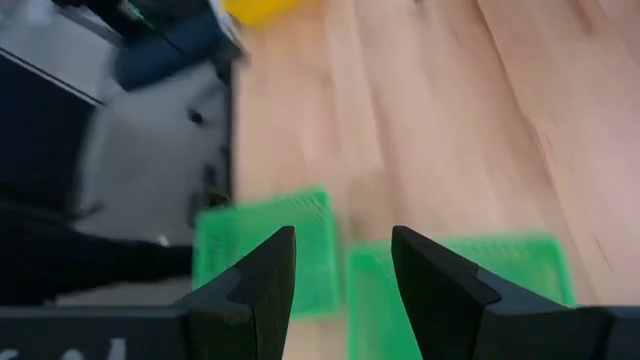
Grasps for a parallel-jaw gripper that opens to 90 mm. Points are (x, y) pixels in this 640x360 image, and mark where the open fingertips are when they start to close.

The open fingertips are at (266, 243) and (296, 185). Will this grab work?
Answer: Yes

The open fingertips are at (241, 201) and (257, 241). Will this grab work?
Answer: Yes

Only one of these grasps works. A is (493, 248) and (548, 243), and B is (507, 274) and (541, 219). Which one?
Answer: B

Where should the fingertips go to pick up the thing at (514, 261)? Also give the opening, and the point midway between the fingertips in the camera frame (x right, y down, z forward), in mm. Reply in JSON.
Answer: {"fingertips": [[483, 217], [574, 317]], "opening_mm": 88, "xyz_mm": [158, 61, 242]}

